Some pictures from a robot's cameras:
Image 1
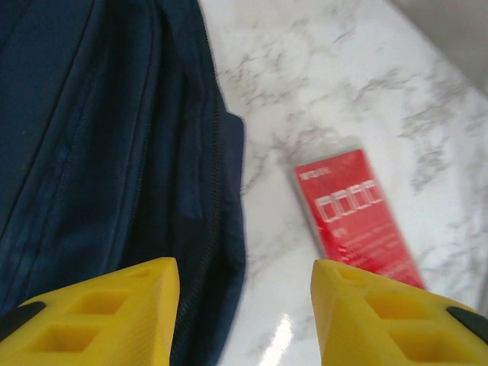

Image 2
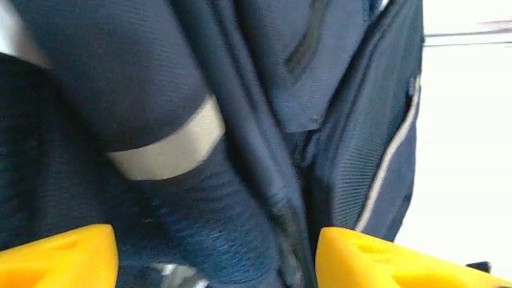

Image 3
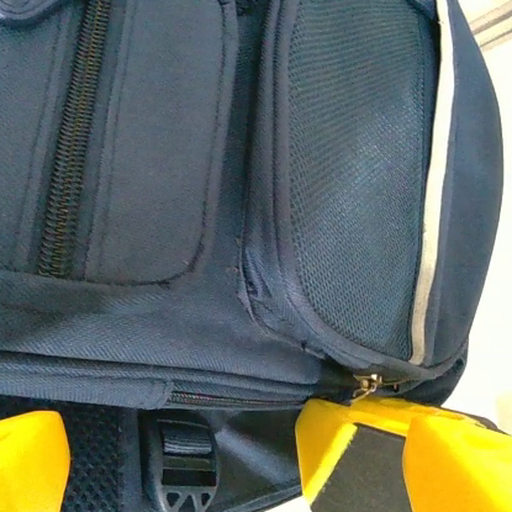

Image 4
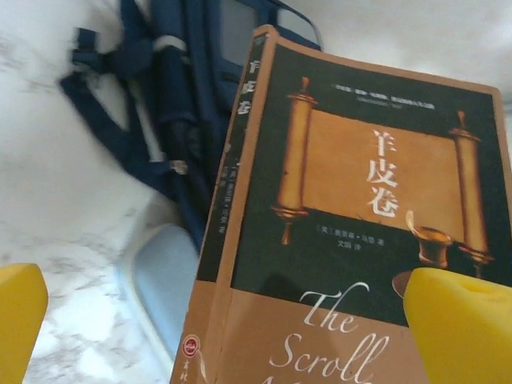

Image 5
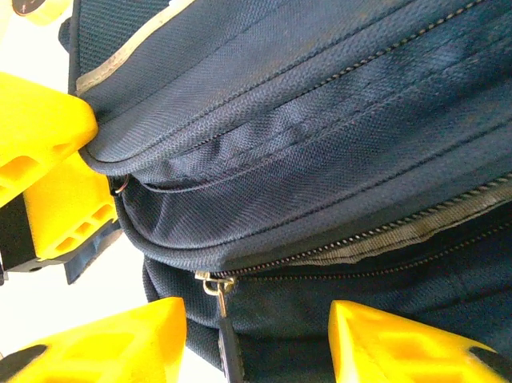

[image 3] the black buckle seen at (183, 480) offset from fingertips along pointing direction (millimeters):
47
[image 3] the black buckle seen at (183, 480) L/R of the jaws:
left
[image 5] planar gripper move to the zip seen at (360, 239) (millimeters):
30 right, 21 up
